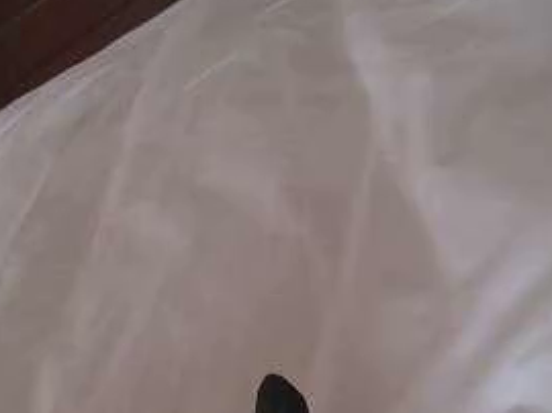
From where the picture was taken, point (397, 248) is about 17.3 inches away.
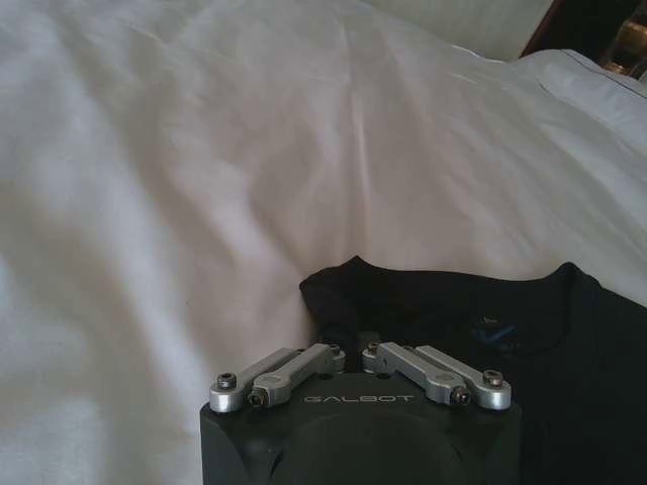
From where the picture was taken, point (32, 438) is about 5.1 inches away.
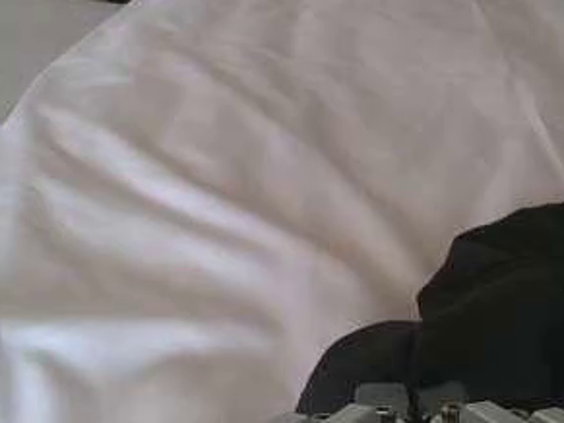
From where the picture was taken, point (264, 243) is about 15.7 inches away.
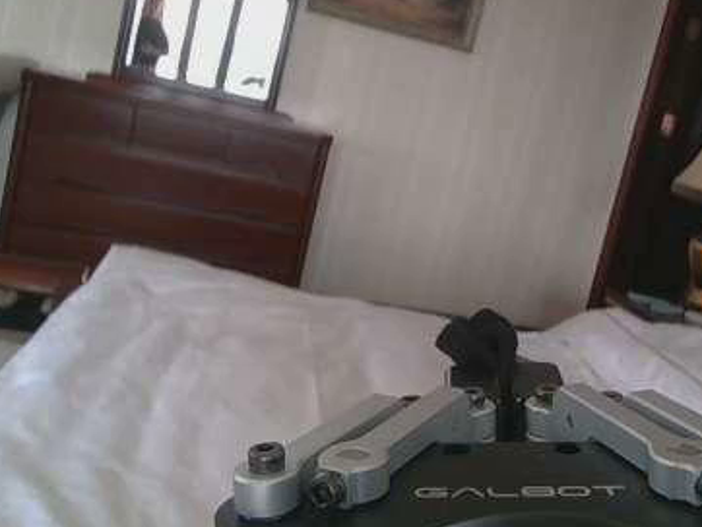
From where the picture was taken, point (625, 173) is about 148.2 inches away.
